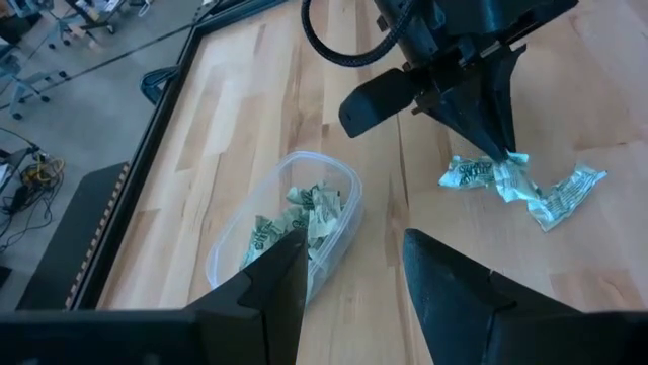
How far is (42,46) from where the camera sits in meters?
3.783

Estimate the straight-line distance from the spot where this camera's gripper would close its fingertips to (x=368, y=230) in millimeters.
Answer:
181

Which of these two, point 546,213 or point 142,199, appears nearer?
point 546,213

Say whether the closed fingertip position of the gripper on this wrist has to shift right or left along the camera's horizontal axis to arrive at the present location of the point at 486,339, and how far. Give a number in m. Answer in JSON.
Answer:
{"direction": "right", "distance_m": 0.020}

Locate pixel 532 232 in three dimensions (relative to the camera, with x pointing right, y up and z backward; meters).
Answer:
(0.148, -0.034, -0.235)

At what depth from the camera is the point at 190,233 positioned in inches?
14.62

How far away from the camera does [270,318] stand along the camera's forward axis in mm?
62

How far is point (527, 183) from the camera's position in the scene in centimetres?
25.0

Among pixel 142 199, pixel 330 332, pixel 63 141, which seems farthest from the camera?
pixel 63 141

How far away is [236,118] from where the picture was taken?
17.75 inches

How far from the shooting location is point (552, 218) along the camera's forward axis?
0.231 m

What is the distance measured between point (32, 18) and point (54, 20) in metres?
0.211

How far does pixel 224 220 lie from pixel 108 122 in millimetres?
2758

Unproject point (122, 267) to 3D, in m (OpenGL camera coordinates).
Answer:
(-0.244, -0.097, -0.388)

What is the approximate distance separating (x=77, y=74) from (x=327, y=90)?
4.116m

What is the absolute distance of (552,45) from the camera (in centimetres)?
31.1

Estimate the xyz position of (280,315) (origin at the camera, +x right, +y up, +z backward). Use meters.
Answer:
(-0.010, -0.027, -0.068)

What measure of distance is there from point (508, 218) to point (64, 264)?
2.293m

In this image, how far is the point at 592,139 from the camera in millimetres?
252

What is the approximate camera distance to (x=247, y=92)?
472mm

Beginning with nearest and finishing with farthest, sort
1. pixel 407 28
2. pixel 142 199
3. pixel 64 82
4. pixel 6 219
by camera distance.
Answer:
pixel 407 28
pixel 142 199
pixel 6 219
pixel 64 82

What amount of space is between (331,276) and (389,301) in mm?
54

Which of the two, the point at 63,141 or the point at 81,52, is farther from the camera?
the point at 81,52

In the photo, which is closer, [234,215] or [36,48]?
[234,215]

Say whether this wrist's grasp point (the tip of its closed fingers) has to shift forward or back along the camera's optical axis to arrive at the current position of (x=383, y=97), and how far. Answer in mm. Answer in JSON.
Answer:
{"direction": "forward", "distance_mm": 98}

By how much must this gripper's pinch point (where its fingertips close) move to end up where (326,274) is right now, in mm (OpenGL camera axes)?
(-10, -54, -159)

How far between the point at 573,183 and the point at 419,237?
203mm
